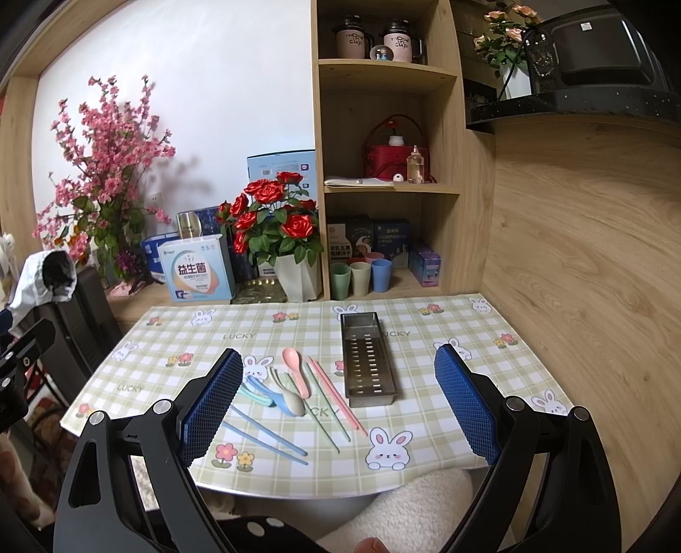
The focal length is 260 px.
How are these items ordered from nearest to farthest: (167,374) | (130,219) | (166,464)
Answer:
(166,464) < (167,374) < (130,219)

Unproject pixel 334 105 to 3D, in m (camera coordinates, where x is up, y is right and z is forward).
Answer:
(0.693, -0.007, 0.860)

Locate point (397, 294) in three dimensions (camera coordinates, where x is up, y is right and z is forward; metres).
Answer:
(-0.040, 0.216, 0.906)

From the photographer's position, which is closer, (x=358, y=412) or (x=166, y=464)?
(x=166, y=464)

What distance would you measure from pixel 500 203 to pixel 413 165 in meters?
0.304

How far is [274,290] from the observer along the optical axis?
979 millimetres

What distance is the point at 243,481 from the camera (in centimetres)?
31.2

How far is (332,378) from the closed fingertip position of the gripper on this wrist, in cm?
44.0

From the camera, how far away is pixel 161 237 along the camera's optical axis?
3.295 feet

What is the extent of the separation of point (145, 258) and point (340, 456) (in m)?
1.218

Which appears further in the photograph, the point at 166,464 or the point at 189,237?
the point at 189,237

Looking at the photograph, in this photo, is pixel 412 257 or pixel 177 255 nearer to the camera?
pixel 177 255

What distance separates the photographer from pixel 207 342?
0.649 m

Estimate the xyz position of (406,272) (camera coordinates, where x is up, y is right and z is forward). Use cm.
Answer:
(4.1, 29.2, 107.1)

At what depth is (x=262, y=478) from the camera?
32.1 cm

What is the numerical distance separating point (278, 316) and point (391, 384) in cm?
41.9

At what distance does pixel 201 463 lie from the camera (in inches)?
13.00

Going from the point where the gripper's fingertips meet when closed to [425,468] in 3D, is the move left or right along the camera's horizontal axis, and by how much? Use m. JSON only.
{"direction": "right", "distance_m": 0.142}

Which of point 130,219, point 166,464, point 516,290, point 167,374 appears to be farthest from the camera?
point 130,219

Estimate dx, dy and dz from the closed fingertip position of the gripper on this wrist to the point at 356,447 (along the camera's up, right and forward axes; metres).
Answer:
(-0.241, 0.034, 0.251)

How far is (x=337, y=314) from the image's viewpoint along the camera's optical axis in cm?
76.5

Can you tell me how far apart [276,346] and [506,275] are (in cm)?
69.2

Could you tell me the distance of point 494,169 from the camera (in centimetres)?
66.4

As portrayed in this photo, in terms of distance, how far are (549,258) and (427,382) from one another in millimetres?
423

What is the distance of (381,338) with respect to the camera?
58.9cm

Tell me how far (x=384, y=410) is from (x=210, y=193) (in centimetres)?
107.3

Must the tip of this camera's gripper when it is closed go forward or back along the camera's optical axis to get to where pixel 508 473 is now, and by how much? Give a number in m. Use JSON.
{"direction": "back", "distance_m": 0.087}
